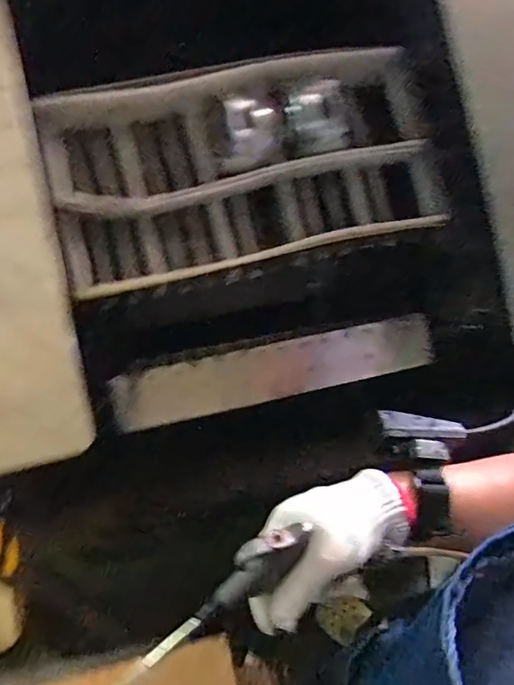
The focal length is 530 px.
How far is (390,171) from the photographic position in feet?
2.117

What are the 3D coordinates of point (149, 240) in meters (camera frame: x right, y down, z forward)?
(-0.121, -0.115, 0.599)

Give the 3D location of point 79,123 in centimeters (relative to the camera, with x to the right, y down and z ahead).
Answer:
(-19.7, -24.4, 59.4)

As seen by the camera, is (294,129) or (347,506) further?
(294,129)

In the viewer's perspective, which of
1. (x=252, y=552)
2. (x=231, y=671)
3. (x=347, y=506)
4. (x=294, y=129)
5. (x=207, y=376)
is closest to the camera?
(x=252, y=552)

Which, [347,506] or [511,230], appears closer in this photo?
[347,506]

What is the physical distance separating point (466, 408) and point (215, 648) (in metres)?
0.429

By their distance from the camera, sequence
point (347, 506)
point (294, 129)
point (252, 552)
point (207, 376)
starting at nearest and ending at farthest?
point (252, 552) → point (347, 506) → point (294, 129) → point (207, 376)

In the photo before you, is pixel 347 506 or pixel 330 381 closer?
pixel 347 506

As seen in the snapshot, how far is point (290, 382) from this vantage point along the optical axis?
69.5 centimetres

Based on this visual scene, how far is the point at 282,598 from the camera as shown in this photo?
379mm

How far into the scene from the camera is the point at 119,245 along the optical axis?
59.8 centimetres

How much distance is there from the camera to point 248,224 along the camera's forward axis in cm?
63.7

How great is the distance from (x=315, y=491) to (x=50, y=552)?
419mm

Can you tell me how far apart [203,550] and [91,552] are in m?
0.145

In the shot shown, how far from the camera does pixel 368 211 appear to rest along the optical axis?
0.676 meters

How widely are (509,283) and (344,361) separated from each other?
264 mm

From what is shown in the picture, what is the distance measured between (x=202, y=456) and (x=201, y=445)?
16mm

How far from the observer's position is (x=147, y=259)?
60.5 cm

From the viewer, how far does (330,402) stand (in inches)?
28.05

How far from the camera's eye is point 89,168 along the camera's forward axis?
2.091 ft

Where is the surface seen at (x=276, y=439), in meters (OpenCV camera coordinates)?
(0.026, 0.131, 0.719)

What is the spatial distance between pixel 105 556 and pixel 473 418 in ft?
1.695
